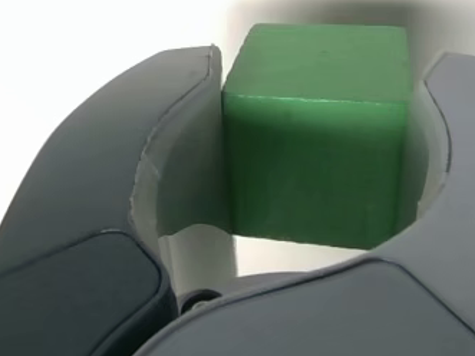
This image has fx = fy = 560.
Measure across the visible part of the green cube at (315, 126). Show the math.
True size ~ 5.1 cm
Edges: (312, 243), (319, 25)
Size in the image = sqrt((319 - 312)**2 + (243 - 25)**2) = 218 px
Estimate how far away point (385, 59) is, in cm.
12.2
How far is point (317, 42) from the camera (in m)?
0.131
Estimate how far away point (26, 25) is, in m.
0.247
